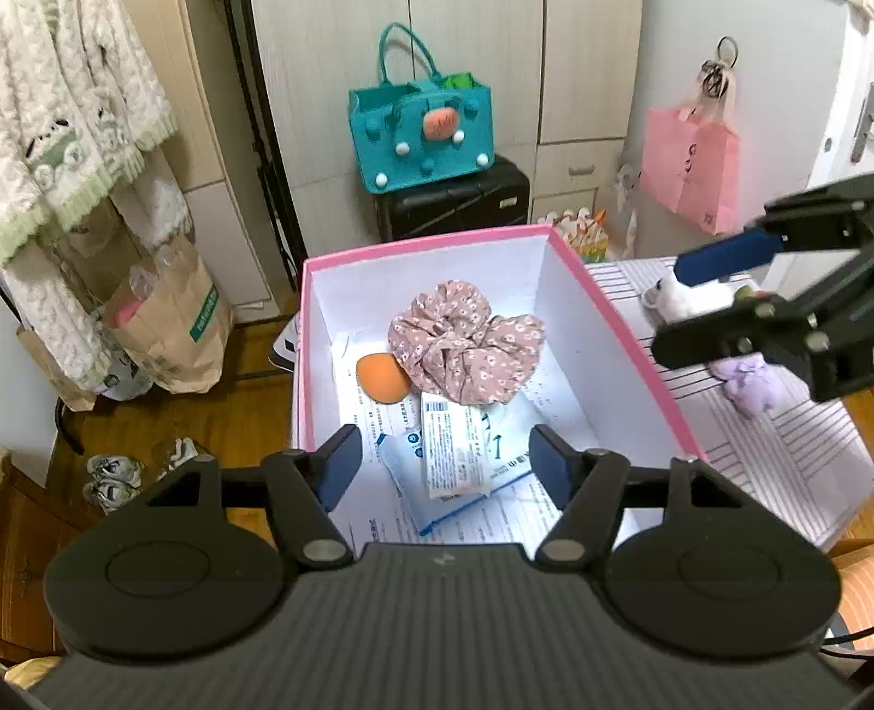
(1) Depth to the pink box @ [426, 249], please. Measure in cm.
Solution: approximately 30.6 cm
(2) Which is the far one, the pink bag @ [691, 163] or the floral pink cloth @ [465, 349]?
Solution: the pink bag
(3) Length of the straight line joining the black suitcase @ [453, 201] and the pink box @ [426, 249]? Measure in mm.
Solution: approximately 569 mm
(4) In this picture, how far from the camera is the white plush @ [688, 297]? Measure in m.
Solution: approximately 0.331 m
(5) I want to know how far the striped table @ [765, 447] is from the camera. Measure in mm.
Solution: approximately 278 mm
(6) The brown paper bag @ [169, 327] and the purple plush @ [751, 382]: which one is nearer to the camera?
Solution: the purple plush
